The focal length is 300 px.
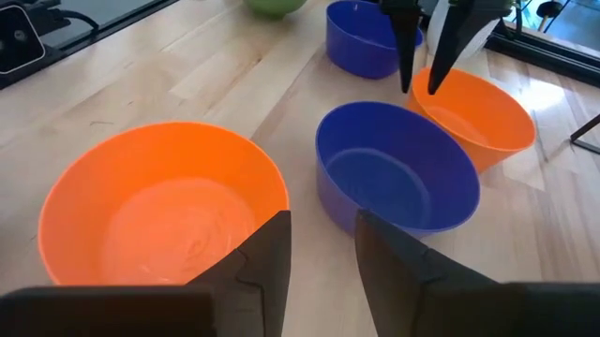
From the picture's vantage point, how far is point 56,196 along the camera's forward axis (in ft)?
0.485

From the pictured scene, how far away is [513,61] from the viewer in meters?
0.475

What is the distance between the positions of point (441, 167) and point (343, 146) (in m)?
0.079

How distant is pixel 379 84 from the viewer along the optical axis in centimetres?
35.3

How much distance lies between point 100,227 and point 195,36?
253mm

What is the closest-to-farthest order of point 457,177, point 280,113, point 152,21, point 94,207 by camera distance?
point 94,207 → point 457,177 → point 280,113 → point 152,21

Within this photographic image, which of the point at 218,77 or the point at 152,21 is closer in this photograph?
the point at 218,77

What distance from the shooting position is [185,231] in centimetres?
19.1

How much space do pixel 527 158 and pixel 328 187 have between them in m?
0.252

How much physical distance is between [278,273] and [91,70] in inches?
11.72

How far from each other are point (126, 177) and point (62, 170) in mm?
58

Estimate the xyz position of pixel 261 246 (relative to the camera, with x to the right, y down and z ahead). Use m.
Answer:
(-0.009, 0.018, 0.074)

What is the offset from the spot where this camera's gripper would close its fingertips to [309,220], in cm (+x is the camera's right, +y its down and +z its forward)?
(-0.2, 1.6, 10.8)

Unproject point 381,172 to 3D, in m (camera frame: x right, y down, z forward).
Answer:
(0.070, 0.001, 0.258)

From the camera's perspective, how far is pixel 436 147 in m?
0.241

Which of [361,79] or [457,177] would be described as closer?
[457,177]

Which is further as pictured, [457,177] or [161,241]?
[457,177]

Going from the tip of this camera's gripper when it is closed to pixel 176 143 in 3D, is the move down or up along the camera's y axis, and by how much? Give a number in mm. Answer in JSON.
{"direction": "up", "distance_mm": 37}

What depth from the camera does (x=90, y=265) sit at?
158 millimetres

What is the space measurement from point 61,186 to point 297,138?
0.172 m

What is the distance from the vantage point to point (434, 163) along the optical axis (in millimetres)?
244

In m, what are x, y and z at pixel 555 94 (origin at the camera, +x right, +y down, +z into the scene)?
(0.367, -0.111, 0.429)

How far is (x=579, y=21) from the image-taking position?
3274 millimetres

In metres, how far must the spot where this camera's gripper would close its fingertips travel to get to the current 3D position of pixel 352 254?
0.107

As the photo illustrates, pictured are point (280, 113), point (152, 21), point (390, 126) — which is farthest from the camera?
point (152, 21)

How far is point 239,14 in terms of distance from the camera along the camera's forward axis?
40.0 cm

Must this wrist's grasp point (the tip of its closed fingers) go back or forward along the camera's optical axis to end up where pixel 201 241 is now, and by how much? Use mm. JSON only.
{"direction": "forward", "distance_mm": 80}
